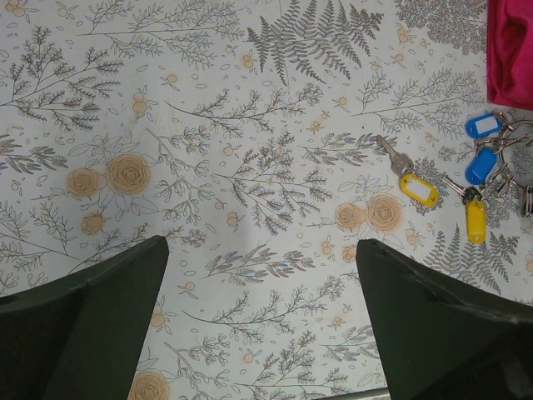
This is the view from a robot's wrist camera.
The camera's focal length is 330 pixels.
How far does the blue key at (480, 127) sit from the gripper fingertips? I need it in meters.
about 0.347 m
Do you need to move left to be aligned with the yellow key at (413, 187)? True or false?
false
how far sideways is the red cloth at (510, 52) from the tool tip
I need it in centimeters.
right 27.8 cm
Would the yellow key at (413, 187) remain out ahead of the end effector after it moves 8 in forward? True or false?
false
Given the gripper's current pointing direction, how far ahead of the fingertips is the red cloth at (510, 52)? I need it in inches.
about 11.2 in
